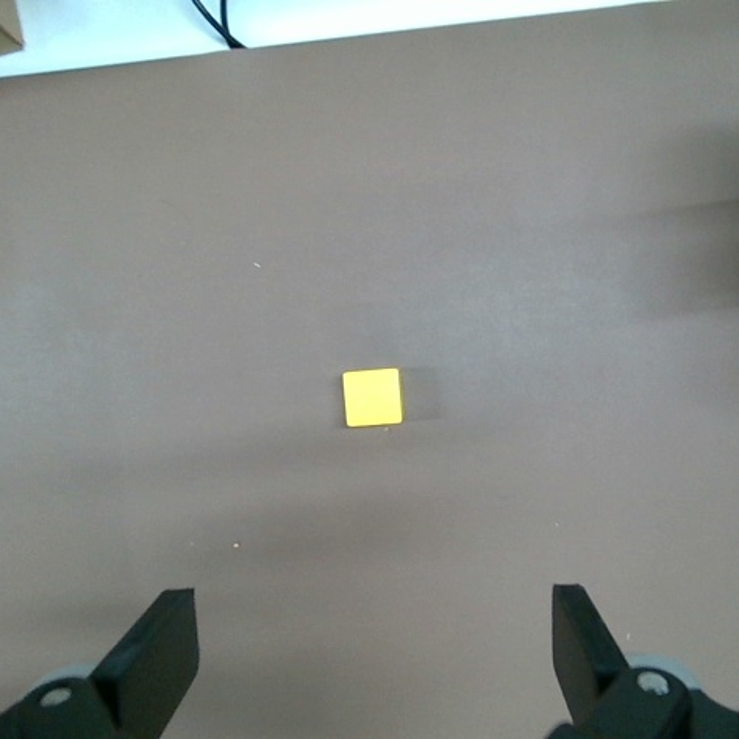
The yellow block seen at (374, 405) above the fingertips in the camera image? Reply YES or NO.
YES.

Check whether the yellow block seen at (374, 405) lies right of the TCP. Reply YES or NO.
NO.

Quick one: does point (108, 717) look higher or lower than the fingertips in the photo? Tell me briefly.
In the photo, point (108, 717) appears lower than the fingertips.

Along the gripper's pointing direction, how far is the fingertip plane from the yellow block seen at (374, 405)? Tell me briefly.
37.3 cm in the pointing direction.

